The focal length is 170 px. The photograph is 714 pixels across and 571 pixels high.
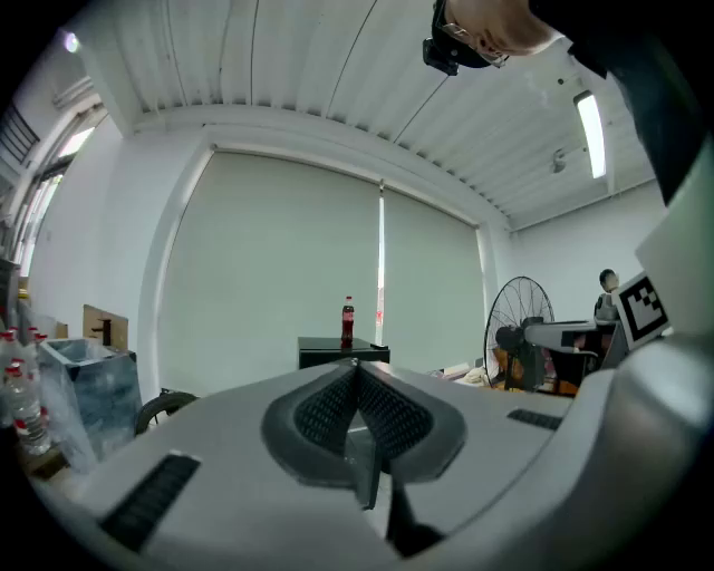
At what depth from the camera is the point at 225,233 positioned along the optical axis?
1.003 m

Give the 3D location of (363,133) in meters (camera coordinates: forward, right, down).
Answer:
(1.299, 0.050, -1.441)

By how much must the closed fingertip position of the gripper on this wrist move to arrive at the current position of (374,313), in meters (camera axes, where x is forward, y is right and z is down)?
(1.244, 0.126, 0.200)

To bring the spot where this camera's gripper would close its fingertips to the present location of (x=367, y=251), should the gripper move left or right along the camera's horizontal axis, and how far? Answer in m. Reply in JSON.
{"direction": "right", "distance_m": 0.075}

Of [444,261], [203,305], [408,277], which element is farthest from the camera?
[444,261]

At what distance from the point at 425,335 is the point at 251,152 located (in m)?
2.344

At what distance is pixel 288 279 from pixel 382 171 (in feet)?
4.438

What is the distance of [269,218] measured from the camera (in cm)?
114.3

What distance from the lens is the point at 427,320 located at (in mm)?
1558

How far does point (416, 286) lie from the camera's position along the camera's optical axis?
1.565m

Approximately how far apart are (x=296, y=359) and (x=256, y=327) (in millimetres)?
352

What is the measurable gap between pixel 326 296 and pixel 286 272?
33.5 centimetres

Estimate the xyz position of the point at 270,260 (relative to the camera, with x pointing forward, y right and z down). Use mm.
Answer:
(1107, -618, -160)

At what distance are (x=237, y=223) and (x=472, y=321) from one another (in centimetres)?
263.8

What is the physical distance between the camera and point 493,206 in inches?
86.14

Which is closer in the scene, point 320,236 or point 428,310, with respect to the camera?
point 320,236

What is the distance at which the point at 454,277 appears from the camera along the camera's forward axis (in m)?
1.823

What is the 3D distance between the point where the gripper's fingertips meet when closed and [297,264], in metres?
1.172

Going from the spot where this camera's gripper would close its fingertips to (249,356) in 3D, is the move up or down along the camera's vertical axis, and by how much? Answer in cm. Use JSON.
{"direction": "down", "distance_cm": 43.7}

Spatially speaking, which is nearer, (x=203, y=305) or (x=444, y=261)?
(x=203, y=305)

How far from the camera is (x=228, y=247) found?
1.001 meters

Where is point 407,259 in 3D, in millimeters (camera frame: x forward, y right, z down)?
(1575, 480, -230)

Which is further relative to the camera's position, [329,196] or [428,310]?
[428,310]

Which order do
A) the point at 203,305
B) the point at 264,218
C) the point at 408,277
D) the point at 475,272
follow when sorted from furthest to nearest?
the point at 475,272, the point at 408,277, the point at 264,218, the point at 203,305

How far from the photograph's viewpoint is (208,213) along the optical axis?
0.960 metres

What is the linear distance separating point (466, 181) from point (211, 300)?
9.850 ft

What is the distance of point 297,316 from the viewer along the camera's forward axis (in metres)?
1.124
